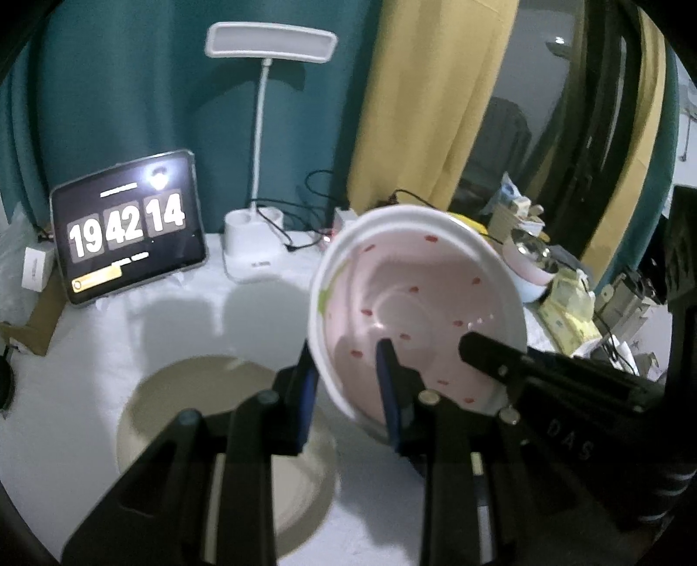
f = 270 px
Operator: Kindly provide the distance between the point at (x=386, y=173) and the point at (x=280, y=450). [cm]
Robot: 43.8 cm.
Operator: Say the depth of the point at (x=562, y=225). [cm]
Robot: 87.0 cm.
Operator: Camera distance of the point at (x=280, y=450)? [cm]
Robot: 6.7 cm.
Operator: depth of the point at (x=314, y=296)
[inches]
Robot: 4.0 in.
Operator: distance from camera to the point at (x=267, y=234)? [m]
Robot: 0.390 m.
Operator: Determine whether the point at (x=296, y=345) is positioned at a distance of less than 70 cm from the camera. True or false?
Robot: True.
